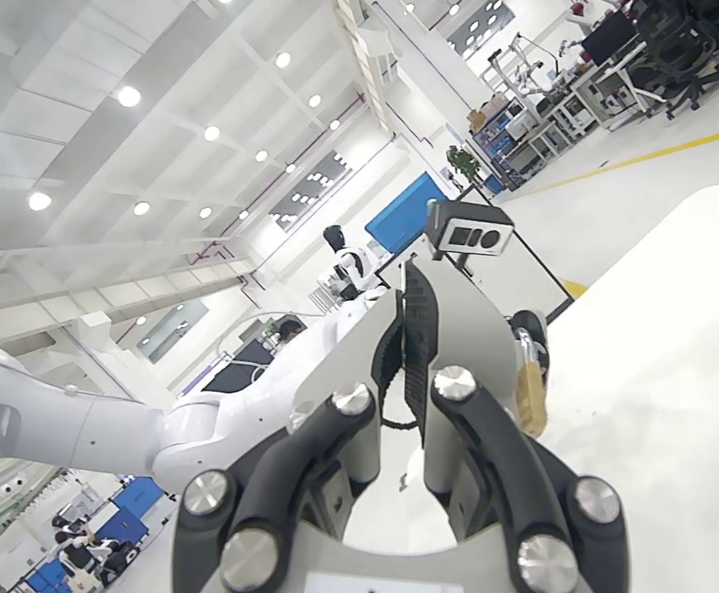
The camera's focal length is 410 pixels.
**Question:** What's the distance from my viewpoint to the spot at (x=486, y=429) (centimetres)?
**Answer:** Roughly 7.6 centimetres

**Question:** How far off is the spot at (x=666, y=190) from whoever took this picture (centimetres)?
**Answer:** Roughly 235.6 centimetres

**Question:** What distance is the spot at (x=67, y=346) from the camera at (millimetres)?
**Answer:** Roughly 5051 millimetres

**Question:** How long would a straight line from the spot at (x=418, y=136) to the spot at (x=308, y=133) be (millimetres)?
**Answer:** Roughly 1755 millimetres

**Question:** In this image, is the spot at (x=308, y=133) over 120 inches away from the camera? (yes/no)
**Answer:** Yes

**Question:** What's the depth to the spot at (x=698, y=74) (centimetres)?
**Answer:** Roughly 329.6 centimetres

